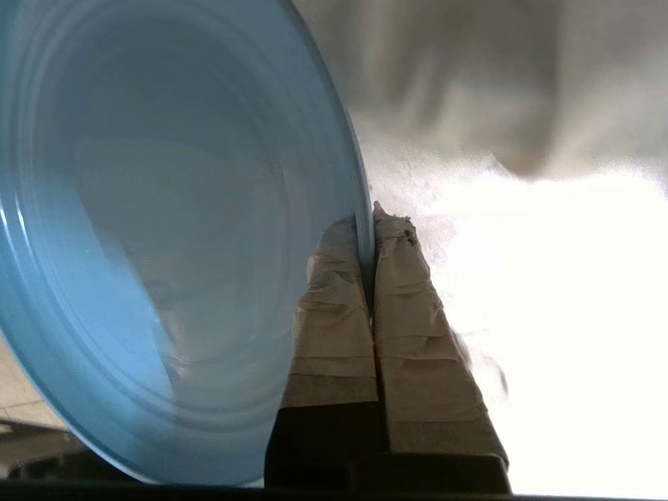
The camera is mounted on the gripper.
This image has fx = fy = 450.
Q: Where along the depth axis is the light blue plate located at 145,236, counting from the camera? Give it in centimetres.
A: That's 18.7 cm.
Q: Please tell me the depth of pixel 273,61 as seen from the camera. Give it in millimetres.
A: Roughly 141 mm from the viewpoint.
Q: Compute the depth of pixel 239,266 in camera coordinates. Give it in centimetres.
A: I'd estimate 17.5 cm.
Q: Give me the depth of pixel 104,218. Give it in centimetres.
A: Depth: 19.0 cm.
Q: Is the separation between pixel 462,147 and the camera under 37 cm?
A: yes
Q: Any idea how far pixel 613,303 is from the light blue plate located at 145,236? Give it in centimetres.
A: Roughly 64.4 cm in a straight line.
